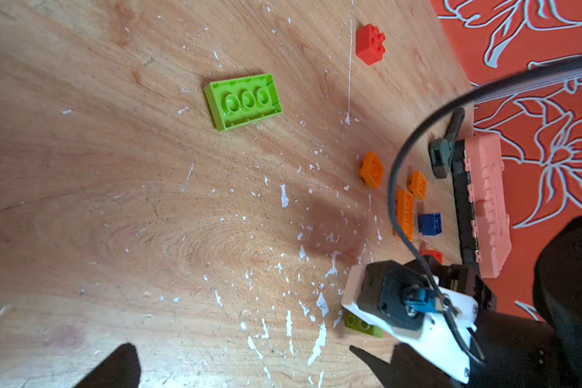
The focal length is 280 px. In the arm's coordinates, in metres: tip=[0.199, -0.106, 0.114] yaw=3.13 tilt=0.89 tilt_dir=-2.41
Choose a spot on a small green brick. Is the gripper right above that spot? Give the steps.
Small green brick: pixel (243, 99)
Where the gripper would land: (150, 299)
Error right in the image ≈ 0.060 m
Error up in the image ≈ 0.131 m
Image right, in the arm's axes = (cos(yaw), sin(yaw)) = (cos(3.13), sin(3.13)) = (-1.000, 0.012)
Image up, in the arm's axes = (-sin(yaw), cos(yaw)) = (-0.012, -1.000)
Move = error right × image right + error up × image up = 0.060 × (-1.000, 0.012) + 0.131 × (-0.012, -1.000) = (-0.062, -0.130) m
Target = tip + move = (0.199, -0.106) + (-0.062, -0.130) = (0.137, -0.236) m
Distance to move = √((-0.062)² + (-0.130)²) = 0.144 m
Lined up (within 0.02 m)? 0.144 ≥ 0.02, so no
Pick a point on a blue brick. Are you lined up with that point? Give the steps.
Blue brick: pixel (429, 221)
Where the gripper would land: (150, 299)
Error right in the image ≈ 0.423 m
Error up in the image ≈ 0.045 m
Image right, in the arm's axes = (cos(yaw), sin(yaw)) = (cos(3.13), sin(3.13)) = (-1.000, 0.012)
Image up, in the arm's axes = (-sin(yaw), cos(yaw)) = (-0.012, -1.000)
Move = error right × image right + error up × image up = 0.423 × (-1.000, 0.012) + 0.045 × (-0.012, -1.000) = (-0.424, -0.040) m
Target = tip + move = (0.199, -0.106) + (-0.424, -0.040) = (-0.225, -0.146) m
Distance to move = √((-0.424)² + (-0.040)²) = 0.426 m
Lined up (within 0.02 m)? 0.426 ≥ 0.02, so no
